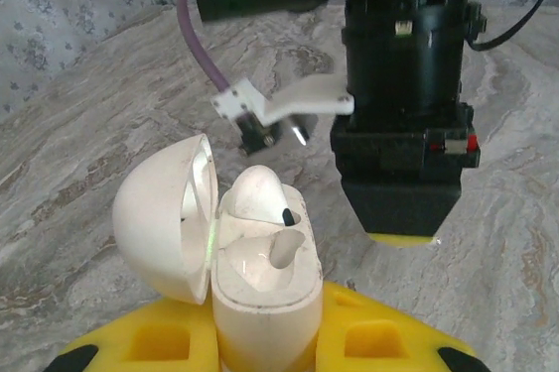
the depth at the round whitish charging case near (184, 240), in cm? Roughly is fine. The round whitish charging case near (184, 240) appears at a camera distance of 6 cm.
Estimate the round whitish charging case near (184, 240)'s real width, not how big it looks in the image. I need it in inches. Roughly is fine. The true width of the round whitish charging case near (184, 240) is 2 in.
